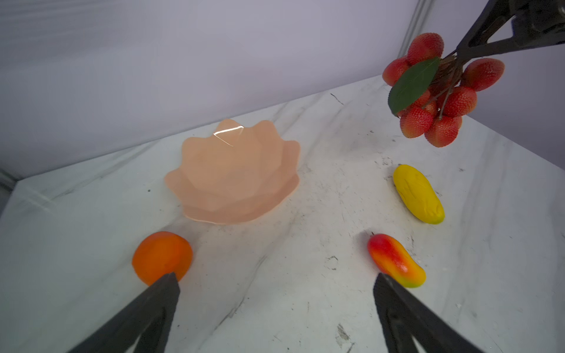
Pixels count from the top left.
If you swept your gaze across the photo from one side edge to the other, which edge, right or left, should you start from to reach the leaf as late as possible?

left

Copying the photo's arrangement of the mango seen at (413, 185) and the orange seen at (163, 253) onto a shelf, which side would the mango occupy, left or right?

right

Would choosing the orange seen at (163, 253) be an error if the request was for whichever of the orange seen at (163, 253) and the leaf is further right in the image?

yes

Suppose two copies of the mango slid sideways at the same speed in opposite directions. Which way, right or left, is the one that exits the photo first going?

right

